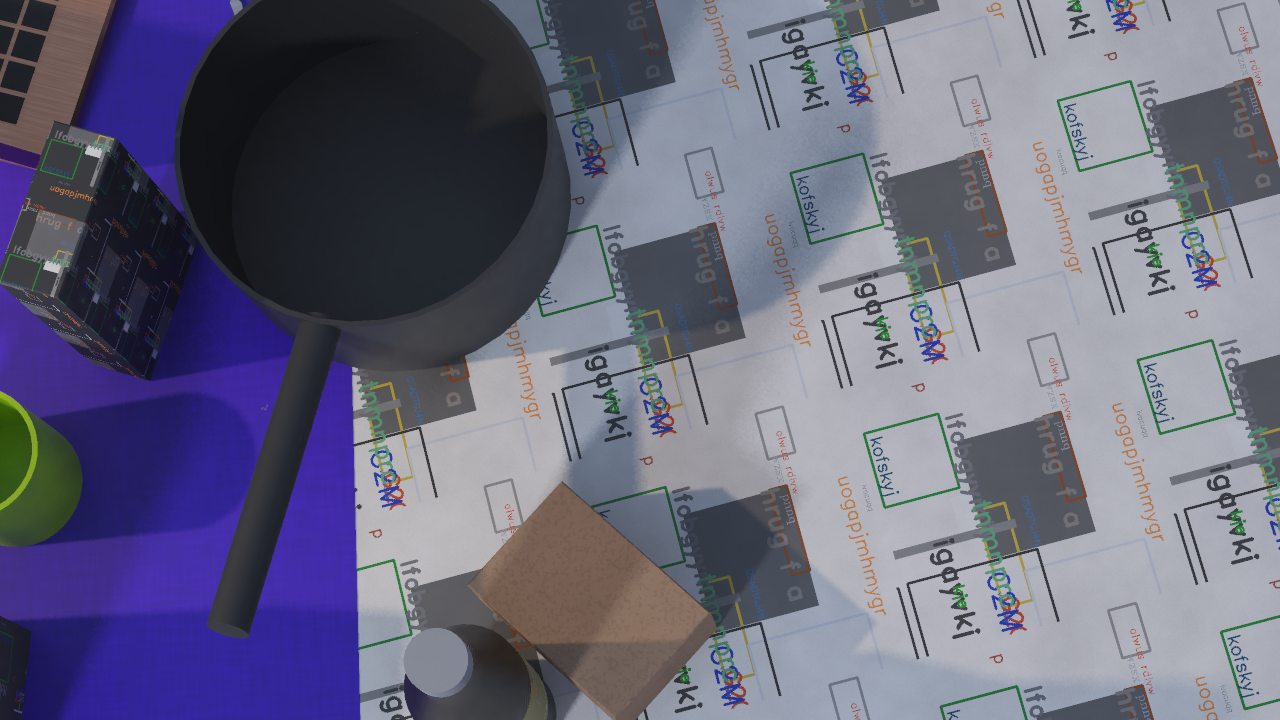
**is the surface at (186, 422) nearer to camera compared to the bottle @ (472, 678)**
no

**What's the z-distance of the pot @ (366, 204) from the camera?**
1.64 meters

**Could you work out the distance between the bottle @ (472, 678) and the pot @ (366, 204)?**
0.37 meters

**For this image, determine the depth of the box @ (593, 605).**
1.53 meters

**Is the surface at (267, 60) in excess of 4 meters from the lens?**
no

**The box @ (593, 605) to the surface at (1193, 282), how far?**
0.37 meters

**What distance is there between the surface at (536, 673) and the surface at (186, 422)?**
0.26 meters

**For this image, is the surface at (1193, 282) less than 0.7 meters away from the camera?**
no

